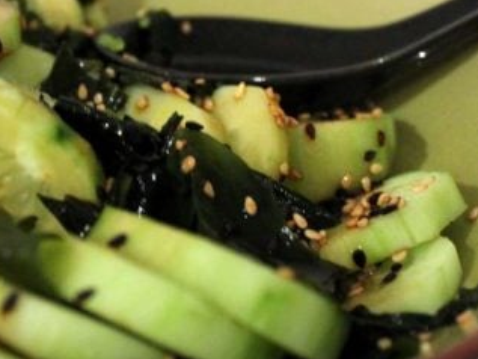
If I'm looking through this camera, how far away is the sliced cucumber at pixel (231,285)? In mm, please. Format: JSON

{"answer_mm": 247}

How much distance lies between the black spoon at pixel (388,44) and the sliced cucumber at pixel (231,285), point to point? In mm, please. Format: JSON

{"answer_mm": 103}

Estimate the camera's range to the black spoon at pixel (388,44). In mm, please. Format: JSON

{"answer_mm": 335}

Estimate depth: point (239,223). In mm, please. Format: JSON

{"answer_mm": 278}

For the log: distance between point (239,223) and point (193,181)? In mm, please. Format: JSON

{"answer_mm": 11}

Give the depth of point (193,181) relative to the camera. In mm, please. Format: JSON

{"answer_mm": 280}

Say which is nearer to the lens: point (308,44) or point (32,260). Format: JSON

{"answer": "point (32,260)"}

